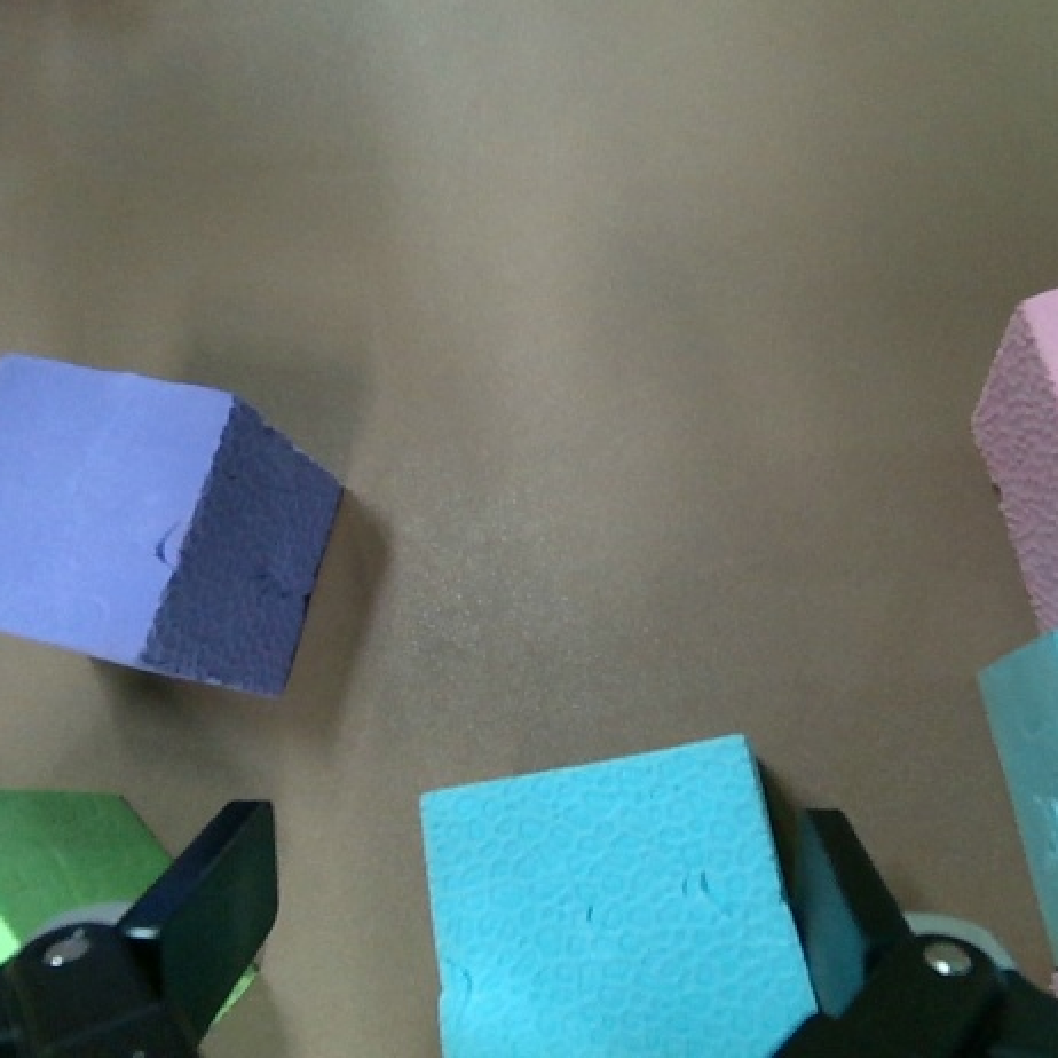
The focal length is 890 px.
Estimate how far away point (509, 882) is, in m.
0.14
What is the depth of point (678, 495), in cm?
22.3
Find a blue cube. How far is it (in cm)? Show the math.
Location: (124, 518)
Endpoints: (90, 653), (162, 383)
Size in the image = sqrt((162 - 90)**2 + (653 - 383)**2) = 279 px
Actual size ~ 5.7 cm
Distance = focal length * actual size / size in the image = 890 * 5.7 / 279 = 18.2 cm
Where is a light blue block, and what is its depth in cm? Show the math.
Location: (614, 921)
Endpoints: (438, 954), (785, 890)
Size in the image = sqrt((785 - 438)**2 + (954 - 890)**2) = 353 px
Actual size ~ 5.7 cm
Distance = focal length * actual size / size in the image = 890 * 5.7 / 353 = 14.4 cm
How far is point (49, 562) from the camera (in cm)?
17.8
